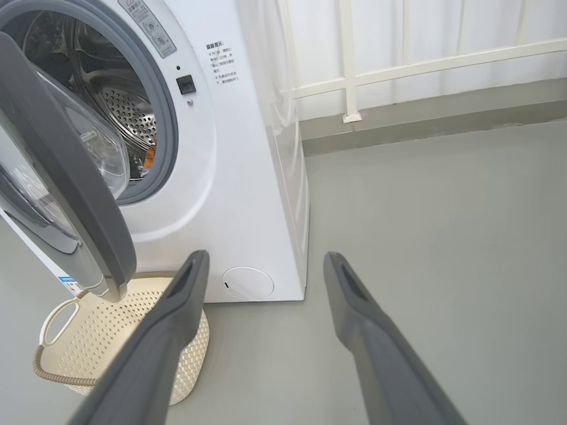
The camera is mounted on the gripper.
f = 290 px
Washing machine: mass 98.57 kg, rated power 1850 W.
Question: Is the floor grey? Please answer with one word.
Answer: Yes

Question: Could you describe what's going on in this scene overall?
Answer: A white front-loading washing machine stands on a smooth grey floor with its round door swung open and a cream basket sitting below it. Two dark grey gripper fingers reach in from the bottom of the view, and a pale railing runs along a low ledge at the back.

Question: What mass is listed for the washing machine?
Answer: 98.57 kg

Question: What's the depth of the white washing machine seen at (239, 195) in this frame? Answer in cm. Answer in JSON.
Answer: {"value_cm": 44}

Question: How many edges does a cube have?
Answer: Twelve

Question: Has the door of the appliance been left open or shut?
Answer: Open

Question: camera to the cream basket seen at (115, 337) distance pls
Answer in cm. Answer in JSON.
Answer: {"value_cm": 59}

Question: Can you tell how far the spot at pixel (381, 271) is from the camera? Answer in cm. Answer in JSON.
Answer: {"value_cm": 62}

